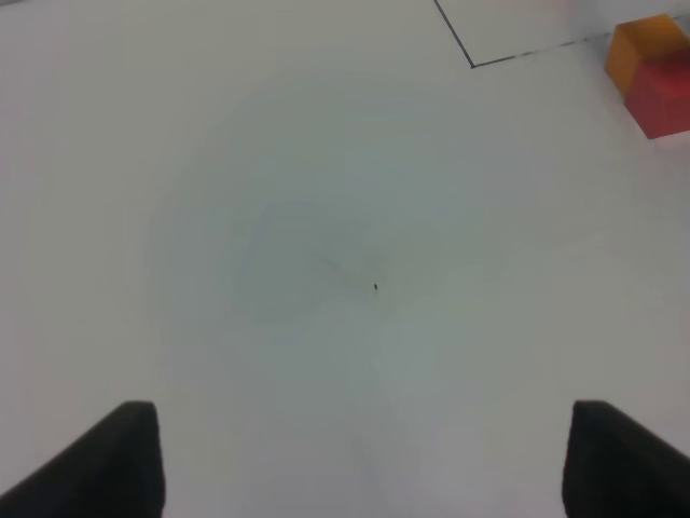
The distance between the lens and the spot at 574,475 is 11.9 cm.
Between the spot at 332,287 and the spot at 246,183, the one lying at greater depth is the spot at 246,183.
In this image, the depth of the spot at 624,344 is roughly 37.1 cm.
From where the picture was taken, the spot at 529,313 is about 38.7 cm away.
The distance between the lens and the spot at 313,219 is 44.4 cm.
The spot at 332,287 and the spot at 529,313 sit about 12.0 cm from each other.
